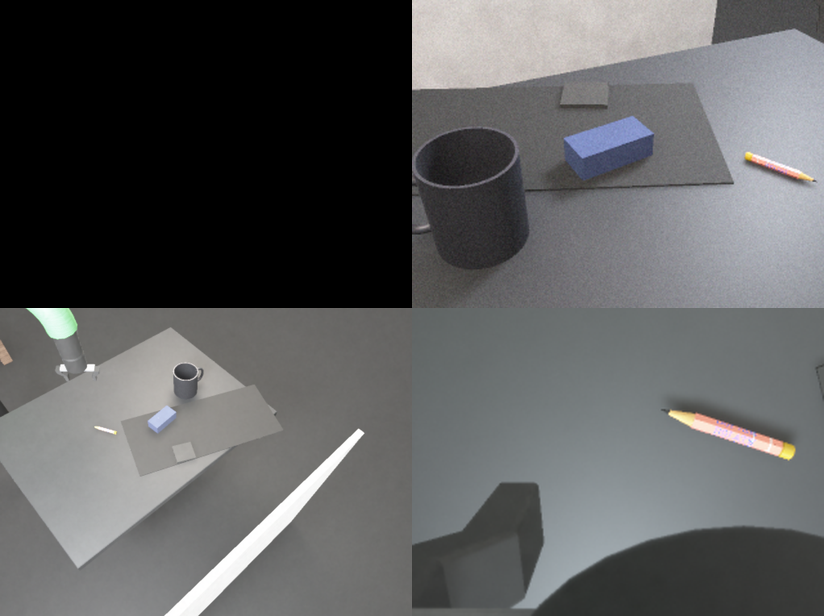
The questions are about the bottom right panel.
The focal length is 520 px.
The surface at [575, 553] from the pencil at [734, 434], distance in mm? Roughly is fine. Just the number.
137
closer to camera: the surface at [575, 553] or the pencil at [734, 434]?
pencil at [734, 434]
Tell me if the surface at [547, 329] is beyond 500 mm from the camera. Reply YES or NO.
NO
